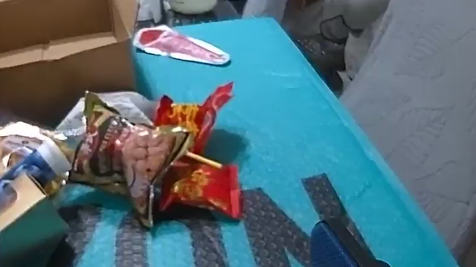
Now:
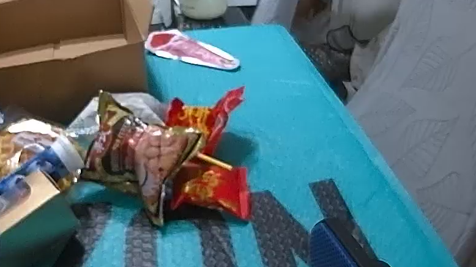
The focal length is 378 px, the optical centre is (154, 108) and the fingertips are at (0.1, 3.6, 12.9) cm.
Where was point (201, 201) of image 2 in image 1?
[191, 201]
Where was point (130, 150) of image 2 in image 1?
[117, 151]
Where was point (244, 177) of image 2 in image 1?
[235, 175]
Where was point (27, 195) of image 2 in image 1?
[14, 200]
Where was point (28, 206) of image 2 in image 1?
[15, 211]
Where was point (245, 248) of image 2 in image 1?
[236, 247]
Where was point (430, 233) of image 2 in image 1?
[426, 226]
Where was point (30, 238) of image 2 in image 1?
[19, 243]
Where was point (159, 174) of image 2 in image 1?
[147, 175]
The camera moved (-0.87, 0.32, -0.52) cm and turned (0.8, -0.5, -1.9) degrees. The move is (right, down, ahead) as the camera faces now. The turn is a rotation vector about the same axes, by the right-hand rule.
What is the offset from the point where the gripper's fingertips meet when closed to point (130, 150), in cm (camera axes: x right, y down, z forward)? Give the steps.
In image 1: (117, 151)
Lens distortion: too large to triangulate
Depth ≈ 29.1 cm
Right of the camera = (x − centre x) × depth ÷ focal length = (130 − 154) × 29.1 ÷ 378 = -1.8 cm
Down from the camera = (y − centre y) × depth ÷ focal length = (150 − 108) × 29.1 ÷ 378 = 3.2 cm
From the fingertips = (right, down, depth) − fingertips = (-1.8, 3.2, 29.1) − (0.1, 3.6, 12.9) = (-1.9, -0.4, 16.2) cm
Between the fingers? no
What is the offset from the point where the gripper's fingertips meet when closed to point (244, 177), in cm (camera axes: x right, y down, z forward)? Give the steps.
In image 1: (235, 175)
Lens distortion: small
With the camera's turn undone = (235, 175) rotated by (-0.8, 0.5, 1.9) degrees = (236, 183)
Disparity in x = 236 − 244 = -8 px, too small to triangulate
Depth ≈ 31.4 cm
Right of the camera ≈ 7.7 cm
Down from the camera ≈ 5.9 cm
From the fingertips = (right, down, depth) − fingertips = (7.7, 5.9, 31.4) − (0.1, 3.6, 12.9) = (7.6, 2.3, 18.5) cm
Between the fingers? no
